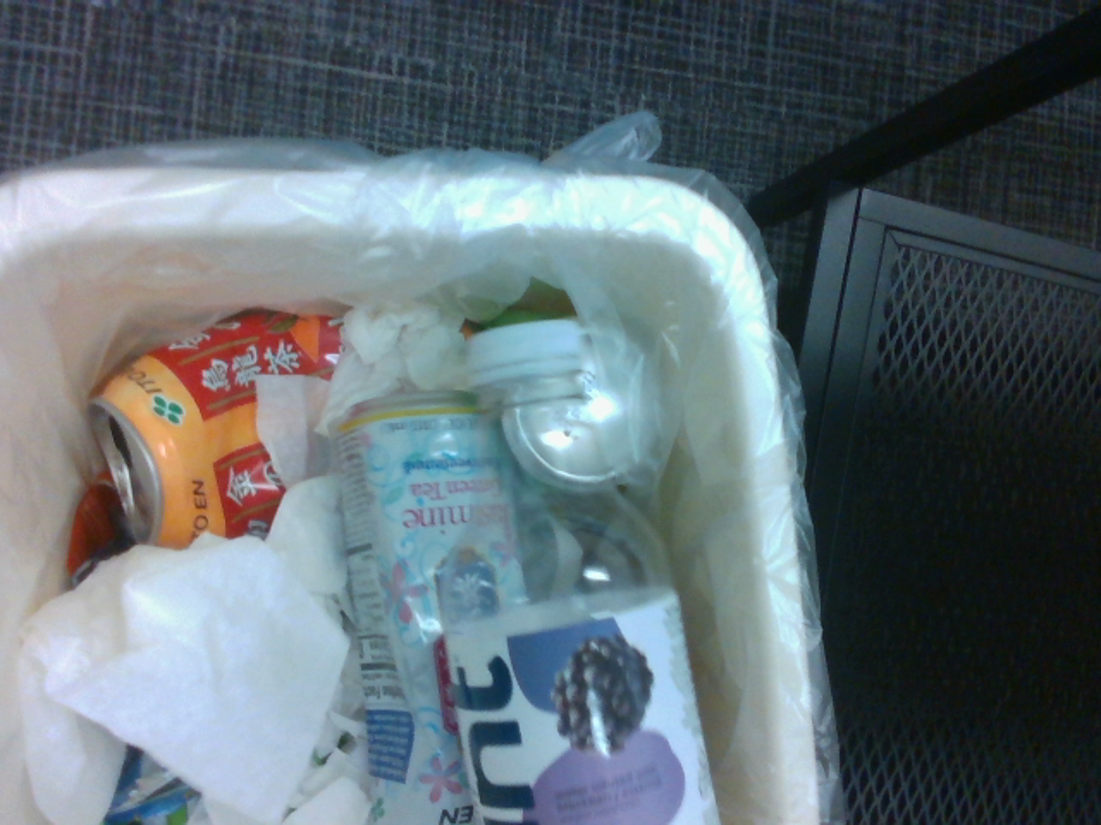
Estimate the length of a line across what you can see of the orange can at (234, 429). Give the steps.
Actual size ≈ 6.4 cm
Opposite edges: (201, 336), (269, 523)
Size in pixels = sqrt((269 - 201)^2 + (523 - 336)^2) = 199 px
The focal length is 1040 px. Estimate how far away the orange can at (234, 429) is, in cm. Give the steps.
Depth = focal length * actual size / size in pixels = 1040 * 6.4 / 199 = 33.4 cm
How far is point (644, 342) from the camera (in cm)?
30.6
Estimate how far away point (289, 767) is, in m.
0.299
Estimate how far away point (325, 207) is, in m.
0.253
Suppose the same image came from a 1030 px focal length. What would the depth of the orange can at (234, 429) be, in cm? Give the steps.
Depth = focal length * actual size / size in pixels = 1030 * 6.4 / 199 = 33.1 cm
